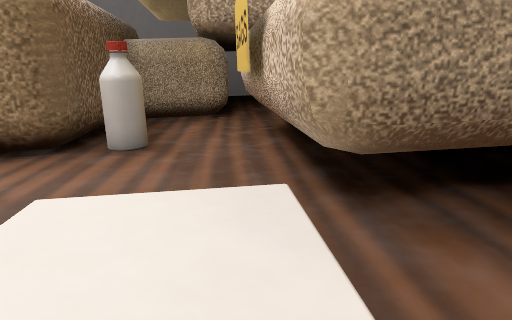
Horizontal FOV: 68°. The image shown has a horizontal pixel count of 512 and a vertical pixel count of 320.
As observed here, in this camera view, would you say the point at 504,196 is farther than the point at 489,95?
Yes

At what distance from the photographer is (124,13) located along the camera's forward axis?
2672mm

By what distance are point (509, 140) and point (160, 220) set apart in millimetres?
295

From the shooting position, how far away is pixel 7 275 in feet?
0.771

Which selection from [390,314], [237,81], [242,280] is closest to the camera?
[390,314]

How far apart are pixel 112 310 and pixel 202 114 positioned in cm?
91.5

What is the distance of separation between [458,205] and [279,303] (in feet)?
0.753

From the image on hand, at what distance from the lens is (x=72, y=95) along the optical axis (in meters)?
0.646

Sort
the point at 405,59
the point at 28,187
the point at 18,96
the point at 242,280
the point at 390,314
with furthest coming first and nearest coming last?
the point at 18,96
the point at 28,187
the point at 405,59
the point at 242,280
the point at 390,314

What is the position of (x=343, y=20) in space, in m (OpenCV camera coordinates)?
(0.059, -0.094, 0.254)

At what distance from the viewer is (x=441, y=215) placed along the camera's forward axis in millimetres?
324

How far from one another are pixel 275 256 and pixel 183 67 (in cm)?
84.3

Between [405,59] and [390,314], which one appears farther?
[405,59]

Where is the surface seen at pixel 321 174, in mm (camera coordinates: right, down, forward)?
(80, 18, 460)

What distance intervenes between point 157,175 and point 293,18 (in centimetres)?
27.9

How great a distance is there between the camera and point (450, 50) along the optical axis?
0.834ft

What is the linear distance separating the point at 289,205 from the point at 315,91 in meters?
0.109

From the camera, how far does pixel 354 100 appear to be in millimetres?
268

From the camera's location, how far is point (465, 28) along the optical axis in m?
0.252

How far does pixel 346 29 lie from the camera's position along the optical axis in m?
0.254

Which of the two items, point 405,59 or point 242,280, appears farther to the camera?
point 405,59

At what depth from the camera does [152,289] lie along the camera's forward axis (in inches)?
8.44

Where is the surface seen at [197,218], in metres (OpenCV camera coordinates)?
(-0.049, 0.049, 0.316)
